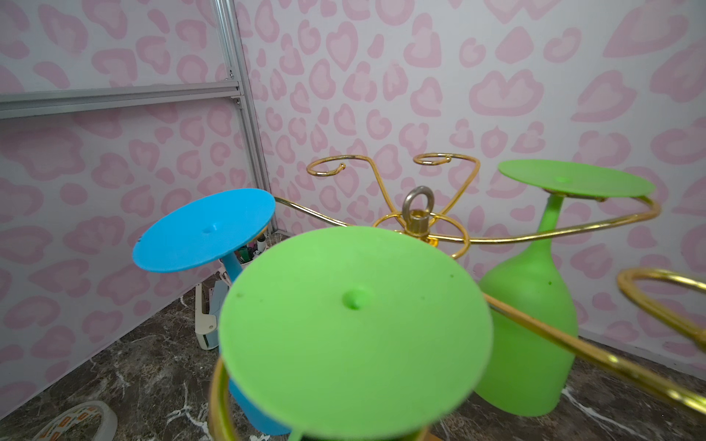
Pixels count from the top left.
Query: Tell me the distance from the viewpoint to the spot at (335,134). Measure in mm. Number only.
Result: 579
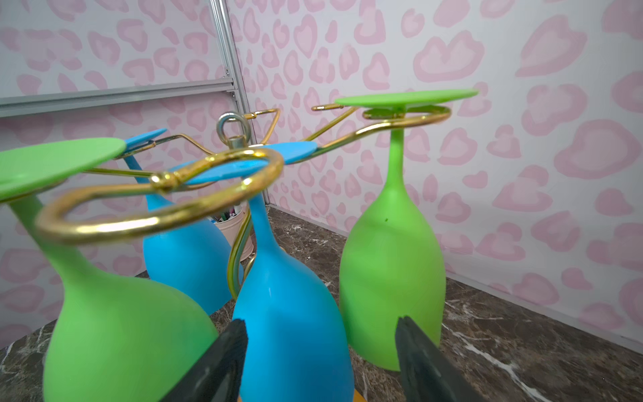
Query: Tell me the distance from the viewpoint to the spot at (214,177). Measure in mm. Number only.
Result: 73
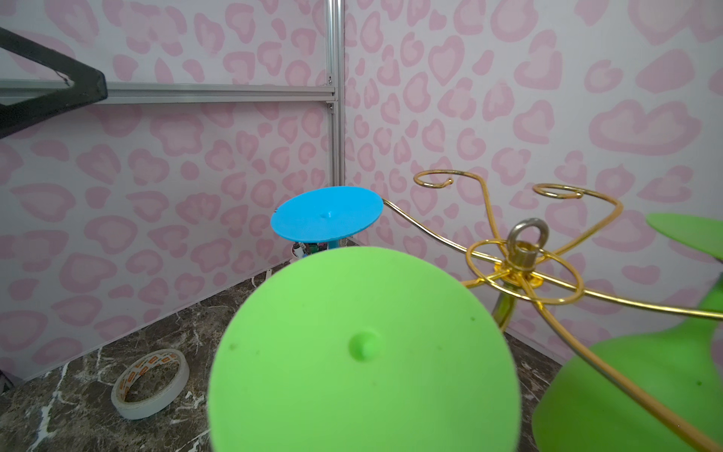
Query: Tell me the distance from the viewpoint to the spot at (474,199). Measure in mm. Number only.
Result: 521
